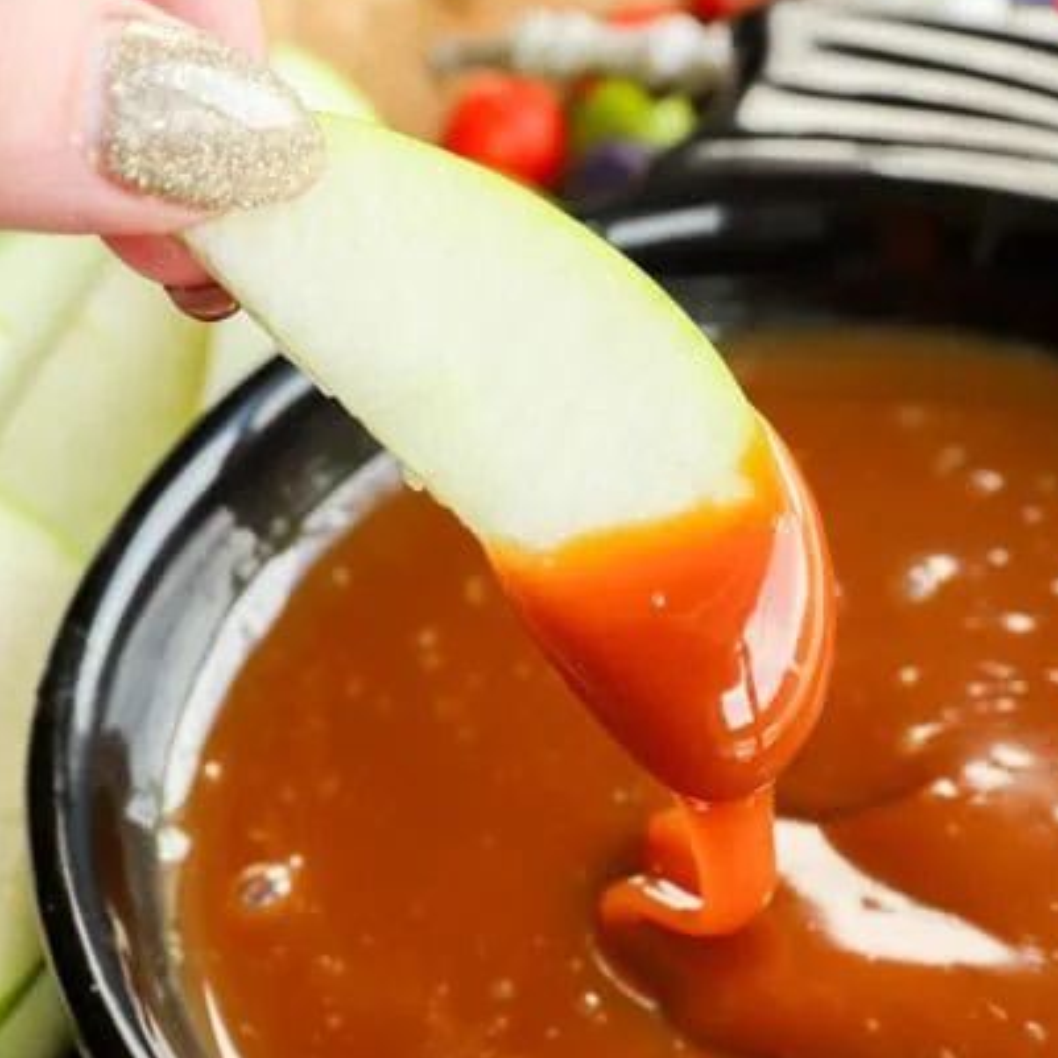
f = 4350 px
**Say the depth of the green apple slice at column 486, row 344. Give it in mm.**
around 344 mm

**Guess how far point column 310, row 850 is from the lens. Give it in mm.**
around 371 mm

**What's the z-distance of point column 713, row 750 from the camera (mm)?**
around 349 mm

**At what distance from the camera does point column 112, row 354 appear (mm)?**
around 412 mm

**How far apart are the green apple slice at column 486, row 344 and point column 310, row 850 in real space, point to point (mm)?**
around 53 mm

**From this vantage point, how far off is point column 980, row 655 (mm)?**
around 378 mm

